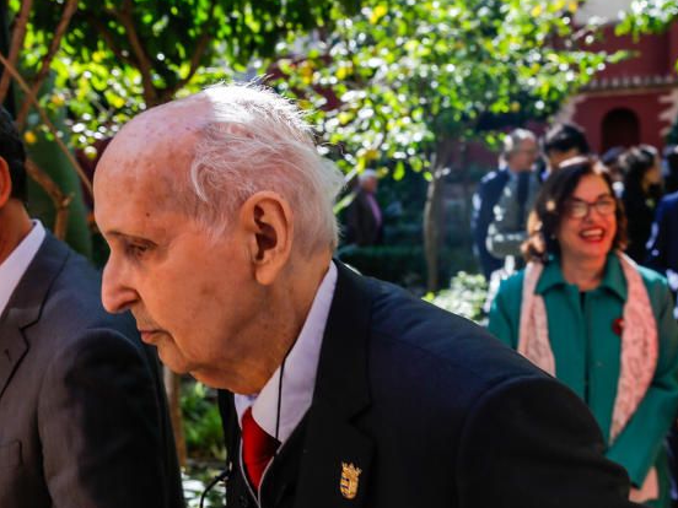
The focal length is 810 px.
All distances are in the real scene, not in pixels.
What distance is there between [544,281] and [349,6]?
176 cm

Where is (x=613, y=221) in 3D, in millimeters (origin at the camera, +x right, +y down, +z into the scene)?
(1010, -117, 3018)

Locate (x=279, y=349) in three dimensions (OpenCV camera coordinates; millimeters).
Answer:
(-87, 139, 1182)

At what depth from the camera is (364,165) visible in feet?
14.7

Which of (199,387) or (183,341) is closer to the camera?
(183,341)

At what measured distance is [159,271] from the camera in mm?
1142

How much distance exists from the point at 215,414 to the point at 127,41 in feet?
9.87

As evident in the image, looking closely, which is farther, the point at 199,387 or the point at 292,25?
the point at 199,387

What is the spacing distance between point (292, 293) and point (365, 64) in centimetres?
385

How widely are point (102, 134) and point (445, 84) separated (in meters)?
3.42

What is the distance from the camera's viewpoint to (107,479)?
137 cm

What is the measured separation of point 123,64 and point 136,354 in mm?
2622

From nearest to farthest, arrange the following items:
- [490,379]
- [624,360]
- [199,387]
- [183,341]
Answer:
[490,379] < [183,341] < [624,360] < [199,387]

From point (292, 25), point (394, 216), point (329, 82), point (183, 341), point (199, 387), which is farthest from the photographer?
point (394, 216)

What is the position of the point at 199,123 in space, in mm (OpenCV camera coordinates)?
(-191, -178, 1134)

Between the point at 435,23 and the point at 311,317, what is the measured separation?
559cm

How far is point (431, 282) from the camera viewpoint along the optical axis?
40.5 ft

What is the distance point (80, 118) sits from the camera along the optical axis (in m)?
4.29

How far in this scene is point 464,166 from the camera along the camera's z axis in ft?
68.1

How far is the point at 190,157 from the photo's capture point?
1.11 meters

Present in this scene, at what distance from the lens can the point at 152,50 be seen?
373 cm

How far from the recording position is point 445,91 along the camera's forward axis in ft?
21.5

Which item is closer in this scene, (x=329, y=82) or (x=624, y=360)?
(x=624, y=360)
